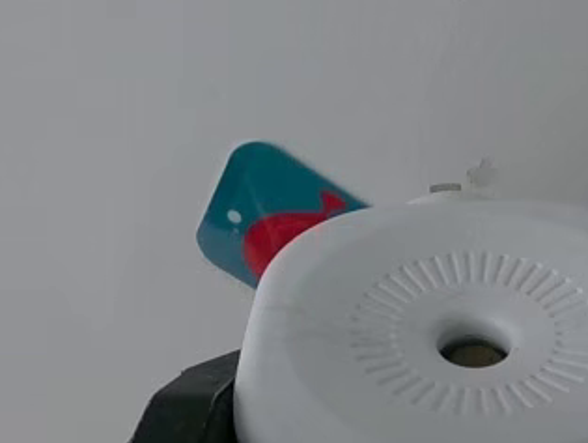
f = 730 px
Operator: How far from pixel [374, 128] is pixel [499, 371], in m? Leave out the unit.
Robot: 0.205
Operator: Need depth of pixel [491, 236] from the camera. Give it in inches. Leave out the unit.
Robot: 3.7
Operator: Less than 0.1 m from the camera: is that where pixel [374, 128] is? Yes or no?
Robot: No
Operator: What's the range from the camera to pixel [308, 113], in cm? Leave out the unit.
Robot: 28.3
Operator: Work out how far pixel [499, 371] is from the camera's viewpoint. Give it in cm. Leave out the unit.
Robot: 7.6
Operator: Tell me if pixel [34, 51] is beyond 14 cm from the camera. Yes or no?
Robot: Yes
